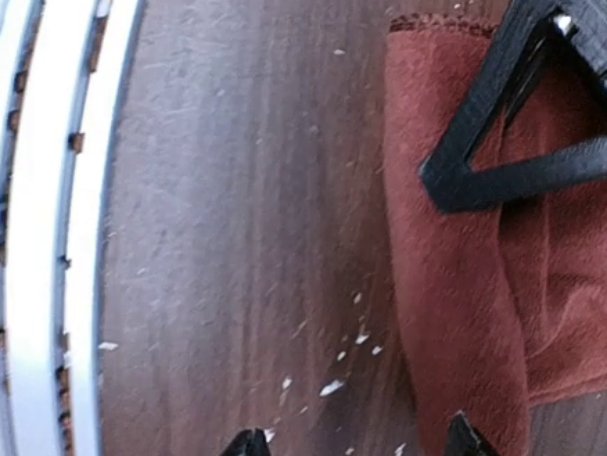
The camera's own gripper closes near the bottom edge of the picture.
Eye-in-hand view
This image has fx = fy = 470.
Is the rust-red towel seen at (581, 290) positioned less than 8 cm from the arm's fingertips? Nope.
